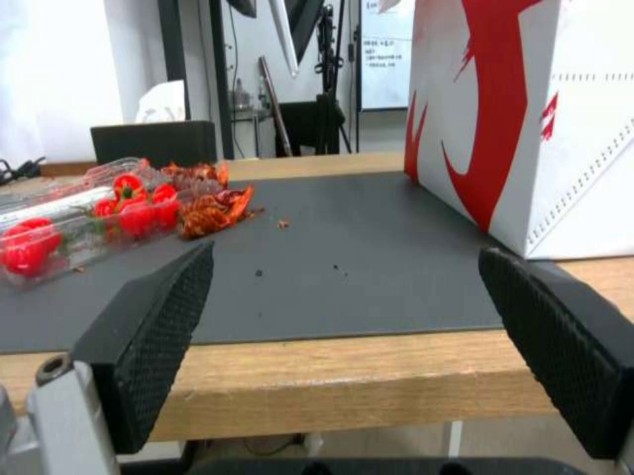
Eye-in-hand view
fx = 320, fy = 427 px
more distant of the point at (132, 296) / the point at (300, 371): the point at (300, 371)
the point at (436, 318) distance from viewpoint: 7.7 inches
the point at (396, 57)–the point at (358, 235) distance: 96.9 inches
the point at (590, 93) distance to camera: 8.4 inches
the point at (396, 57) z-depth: 97.2 inches
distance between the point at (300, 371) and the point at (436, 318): 3.5 inches
